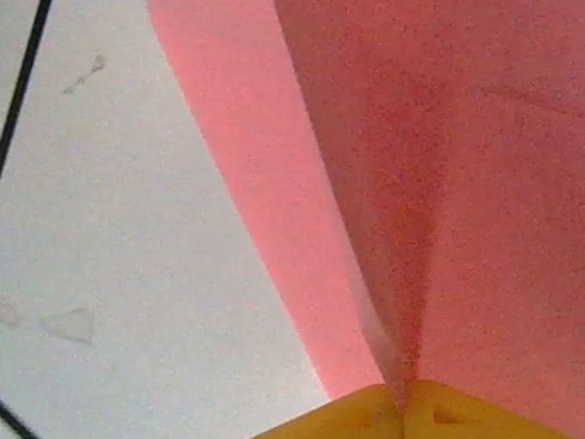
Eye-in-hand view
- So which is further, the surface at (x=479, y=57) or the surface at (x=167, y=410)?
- The surface at (x=167, y=410)
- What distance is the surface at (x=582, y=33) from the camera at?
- 8.8 cm
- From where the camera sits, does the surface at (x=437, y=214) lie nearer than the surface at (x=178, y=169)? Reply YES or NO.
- YES
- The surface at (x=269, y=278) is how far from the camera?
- 12.1 cm
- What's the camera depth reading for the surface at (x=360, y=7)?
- 10.7 cm
